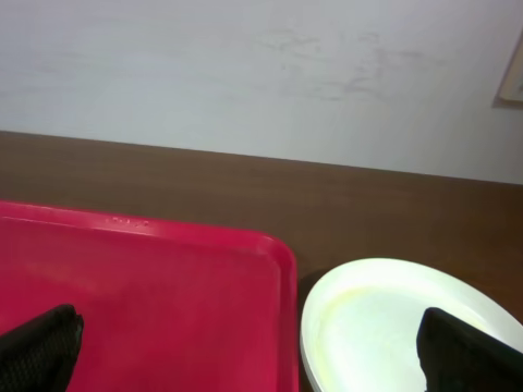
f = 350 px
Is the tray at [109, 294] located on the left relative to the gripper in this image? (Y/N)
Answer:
Y
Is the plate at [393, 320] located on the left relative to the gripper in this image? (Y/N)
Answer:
N
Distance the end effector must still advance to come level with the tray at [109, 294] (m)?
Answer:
0.181 m forward.
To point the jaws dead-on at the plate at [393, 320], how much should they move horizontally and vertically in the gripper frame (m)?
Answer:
Shift 0.128 m right and 0.160 m down.
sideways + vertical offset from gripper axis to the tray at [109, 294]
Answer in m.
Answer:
You'd move 0.127 m left and 0.145 m down.
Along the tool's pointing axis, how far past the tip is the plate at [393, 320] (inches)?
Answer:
6.5 in more.
